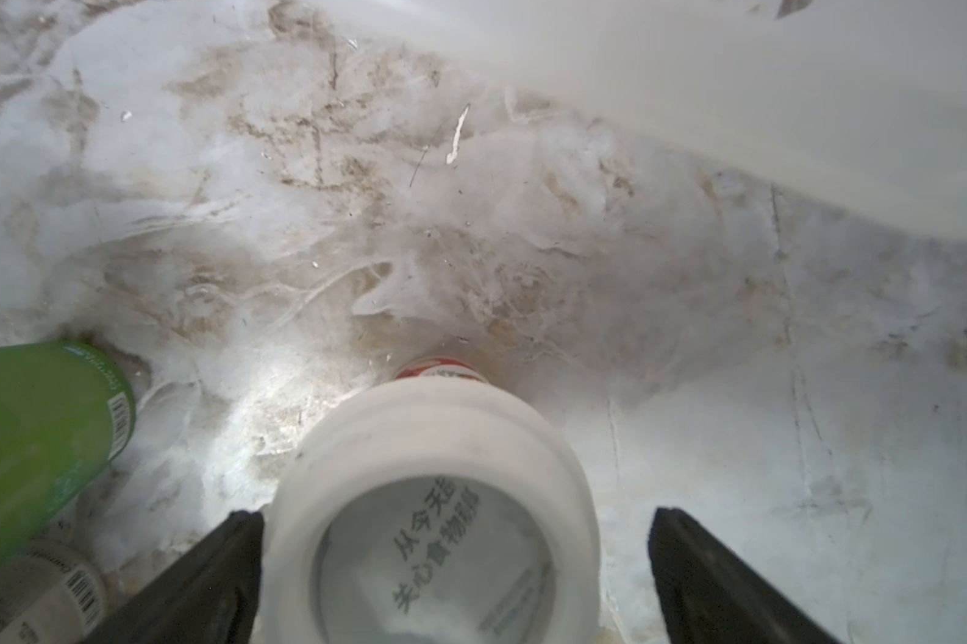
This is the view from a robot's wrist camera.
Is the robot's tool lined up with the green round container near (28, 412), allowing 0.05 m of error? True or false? False
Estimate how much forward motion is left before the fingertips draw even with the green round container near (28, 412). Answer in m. 0.02
